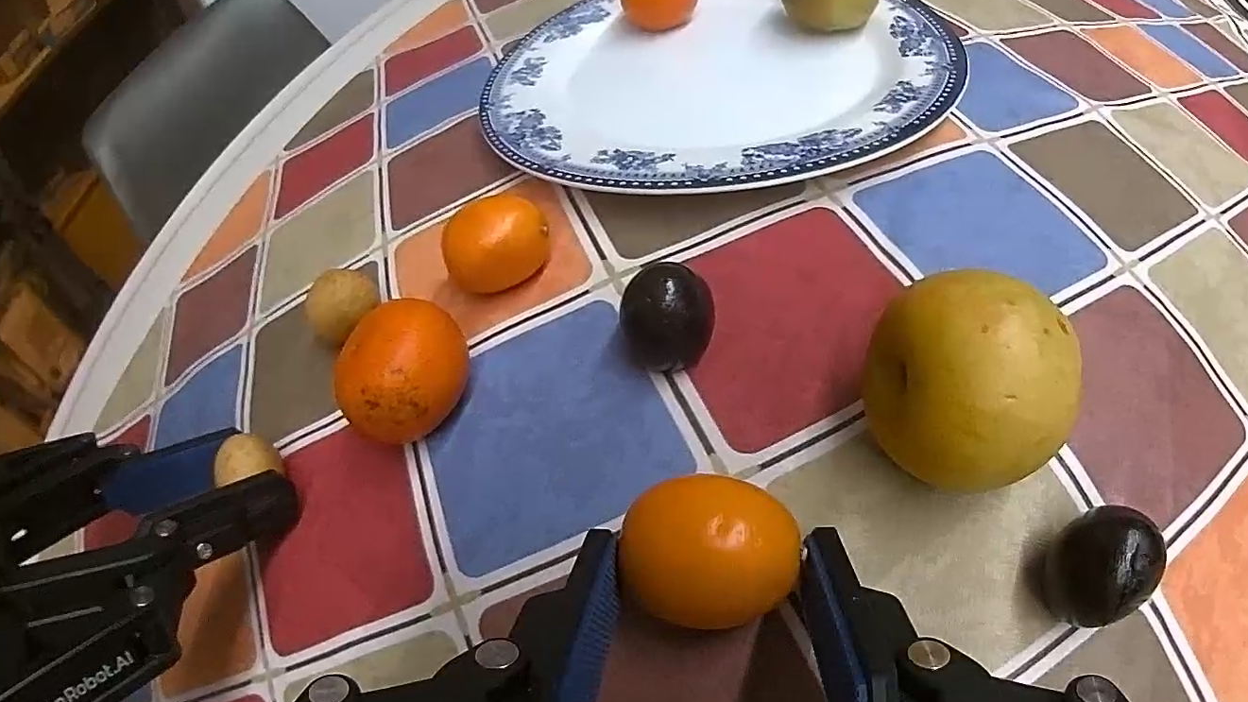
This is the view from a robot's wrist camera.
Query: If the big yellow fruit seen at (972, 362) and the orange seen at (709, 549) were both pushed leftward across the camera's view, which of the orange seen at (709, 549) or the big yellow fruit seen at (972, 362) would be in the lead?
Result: the orange
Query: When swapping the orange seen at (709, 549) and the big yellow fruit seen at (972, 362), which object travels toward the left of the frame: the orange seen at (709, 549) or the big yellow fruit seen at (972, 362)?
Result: the big yellow fruit
